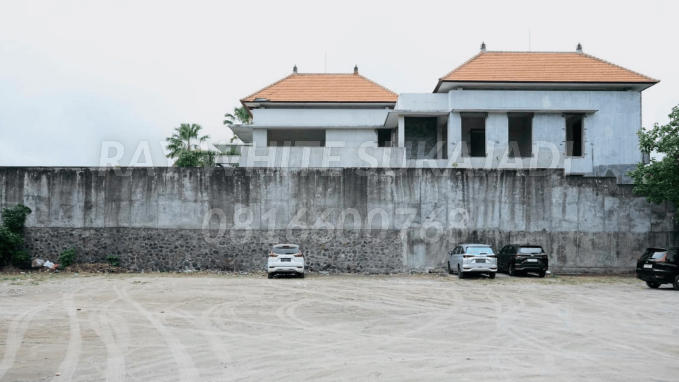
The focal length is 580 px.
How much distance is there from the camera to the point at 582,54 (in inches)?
1479

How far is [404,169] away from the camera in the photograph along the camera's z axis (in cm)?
2642

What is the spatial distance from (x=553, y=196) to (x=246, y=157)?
1515 centimetres

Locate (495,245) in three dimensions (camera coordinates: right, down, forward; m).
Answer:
(7.10, 2.47, 26.41)

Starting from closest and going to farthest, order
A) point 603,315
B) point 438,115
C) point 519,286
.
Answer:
1. point 603,315
2. point 519,286
3. point 438,115

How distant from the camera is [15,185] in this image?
26.1 metres

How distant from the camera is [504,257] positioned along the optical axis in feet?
84.0

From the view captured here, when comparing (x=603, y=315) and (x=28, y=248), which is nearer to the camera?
(x=603, y=315)

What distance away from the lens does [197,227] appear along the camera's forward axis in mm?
25984

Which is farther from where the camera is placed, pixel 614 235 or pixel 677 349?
pixel 614 235

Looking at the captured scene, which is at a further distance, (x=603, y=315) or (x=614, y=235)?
(x=614, y=235)

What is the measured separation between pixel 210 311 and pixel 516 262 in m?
14.9

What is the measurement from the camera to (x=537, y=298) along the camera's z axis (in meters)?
16.7

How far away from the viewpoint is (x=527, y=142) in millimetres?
37156

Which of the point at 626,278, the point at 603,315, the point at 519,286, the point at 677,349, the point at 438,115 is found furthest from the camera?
the point at 438,115

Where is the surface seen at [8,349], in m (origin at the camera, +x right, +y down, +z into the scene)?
(-5.35, 2.55, 9.38)

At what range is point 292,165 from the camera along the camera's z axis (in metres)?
29.4

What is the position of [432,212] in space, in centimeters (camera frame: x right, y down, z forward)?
(420, 99, 2630)

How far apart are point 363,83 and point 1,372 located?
1347 inches

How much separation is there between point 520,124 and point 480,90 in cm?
503

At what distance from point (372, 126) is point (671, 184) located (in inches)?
688

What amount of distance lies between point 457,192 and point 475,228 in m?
1.83

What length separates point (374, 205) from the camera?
2622 cm
